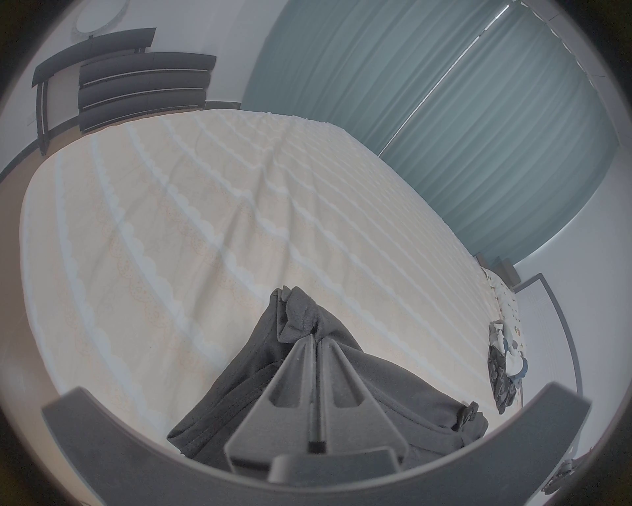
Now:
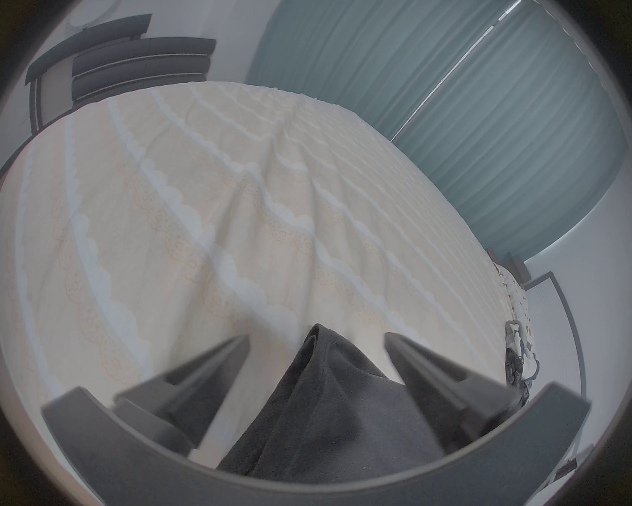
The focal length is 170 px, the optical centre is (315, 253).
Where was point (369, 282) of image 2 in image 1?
[330, 274]
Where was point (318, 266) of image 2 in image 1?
[291, 261]
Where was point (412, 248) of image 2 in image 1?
[376, 251]
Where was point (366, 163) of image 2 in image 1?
[344, 180]
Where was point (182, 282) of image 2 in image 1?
[203, 266]
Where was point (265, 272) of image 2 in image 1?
[254, 263]
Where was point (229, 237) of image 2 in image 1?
[232, 241]
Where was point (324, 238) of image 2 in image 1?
[297, 243]
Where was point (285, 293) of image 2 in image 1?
[267, 276]
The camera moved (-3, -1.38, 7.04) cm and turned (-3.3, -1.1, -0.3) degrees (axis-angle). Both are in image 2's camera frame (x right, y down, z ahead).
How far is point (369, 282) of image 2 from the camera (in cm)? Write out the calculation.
Same point in image 1: (330, 274)
Lens distortion: small
With the camera's turn undone = (330, 274) rotated by (3.3, 1.1, 0.3) degrees = (333, 264)
Parallax in x = 333 − 369 = -36 px
Pixels from centre = 333 − 315 = 18 px
Depth = (focal length × move right − pixels from centre × move ahead) ÷ parallax = (170 × (-3) − 18 × 7.04) ÷ (-36) = (-510 − 126.72) ÷ (-36) = -636.72 ÷ (-36) = 17.7 cm
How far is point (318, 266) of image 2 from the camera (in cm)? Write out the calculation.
Same point in image 1: (291, 261)
Lens distortion: small
With the camera's turn undone = (291, 261) rotated by (3.3, 1.1, 0.3) degrees = (294, 251)
Parallax in x = 294 − 318 = -24 px
Pixels from centre = 294 − 315 = -21 px
Depth = (focal length × move right − pixels from centre × move ahead) ÷ parallax = (170 × (-3) − (-21) × 7.04) ÷ (-24) = (-510 − (-147.84)) ÷ (-24) = -362.16 ÷ (-24) = 15.1 cm
